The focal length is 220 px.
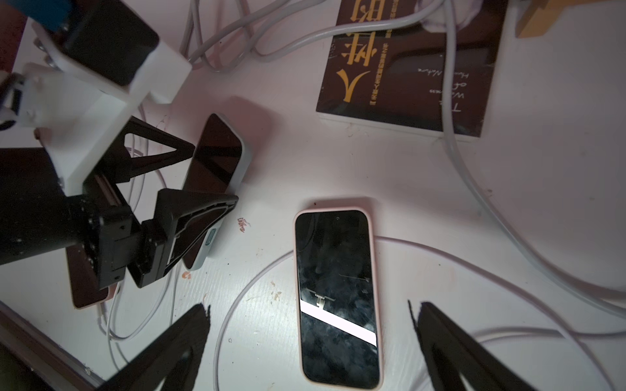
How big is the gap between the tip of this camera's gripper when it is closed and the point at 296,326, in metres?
0.147

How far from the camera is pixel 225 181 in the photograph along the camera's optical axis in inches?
8.30

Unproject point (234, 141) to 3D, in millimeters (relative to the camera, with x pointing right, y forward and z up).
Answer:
(-70, 210, 44)

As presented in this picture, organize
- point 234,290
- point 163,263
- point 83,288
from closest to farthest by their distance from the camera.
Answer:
point 163,263 → point 234,290 → point 83,288

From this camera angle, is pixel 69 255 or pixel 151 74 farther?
pixel 69 255

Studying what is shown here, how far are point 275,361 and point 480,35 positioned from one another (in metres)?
0.341

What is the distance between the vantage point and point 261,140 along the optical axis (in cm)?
25.0

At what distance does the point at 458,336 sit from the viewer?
7.3 cm

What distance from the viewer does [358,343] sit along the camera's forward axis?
0.631 ft

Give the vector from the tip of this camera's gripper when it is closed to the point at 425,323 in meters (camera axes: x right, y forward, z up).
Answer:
(0.047, -0.007, 0.001)

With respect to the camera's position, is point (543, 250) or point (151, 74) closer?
point (151, 74)

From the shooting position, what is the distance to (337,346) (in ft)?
0.647

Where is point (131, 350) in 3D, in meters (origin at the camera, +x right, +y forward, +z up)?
(-0.220, 0.272, -0.184)

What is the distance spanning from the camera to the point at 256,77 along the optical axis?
0.259 m

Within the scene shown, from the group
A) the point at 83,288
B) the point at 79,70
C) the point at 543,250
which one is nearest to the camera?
the point at 79,70

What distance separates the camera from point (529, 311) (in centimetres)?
17.4

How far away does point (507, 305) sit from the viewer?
0.178m

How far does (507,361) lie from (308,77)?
298 mm

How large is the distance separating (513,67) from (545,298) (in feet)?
0.592

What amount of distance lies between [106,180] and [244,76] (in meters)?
0.187

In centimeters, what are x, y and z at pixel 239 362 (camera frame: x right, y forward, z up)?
(-7.4, 23.3, -17.0)

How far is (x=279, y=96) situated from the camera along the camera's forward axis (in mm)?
248

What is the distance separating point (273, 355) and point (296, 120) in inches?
9.10

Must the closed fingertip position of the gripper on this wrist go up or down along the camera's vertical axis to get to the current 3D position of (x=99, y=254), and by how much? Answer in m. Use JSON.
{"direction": "up", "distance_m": 0.018}

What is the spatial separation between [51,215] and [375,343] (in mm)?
233

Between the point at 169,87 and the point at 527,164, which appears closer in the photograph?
the point at 169,87

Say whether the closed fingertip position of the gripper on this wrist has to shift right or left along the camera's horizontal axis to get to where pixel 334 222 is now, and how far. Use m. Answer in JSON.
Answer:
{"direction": "right", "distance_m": 0.023}
